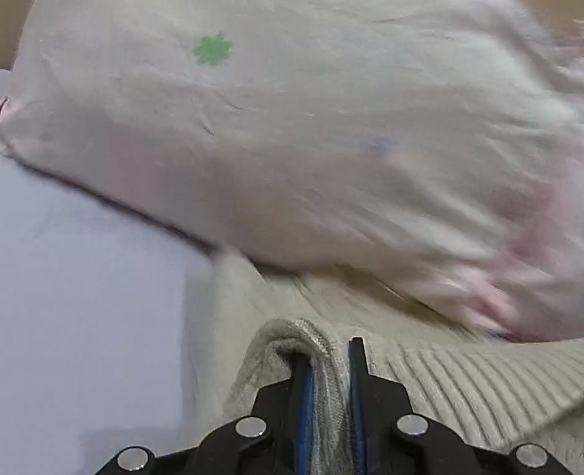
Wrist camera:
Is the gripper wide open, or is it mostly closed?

The gripper is mostly closed, with fabric between its fingers.

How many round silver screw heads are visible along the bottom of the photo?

Four screw heads

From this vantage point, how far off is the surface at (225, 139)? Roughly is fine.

I'd say 0.23 metres.

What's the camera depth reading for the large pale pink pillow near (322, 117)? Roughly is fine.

The camera is 0.23 metres from the large pale pink pillow near (322, 117).

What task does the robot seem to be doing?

Handling or folding ribbed fabric

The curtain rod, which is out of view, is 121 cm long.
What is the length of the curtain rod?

The curtain rod is 121 cm long.

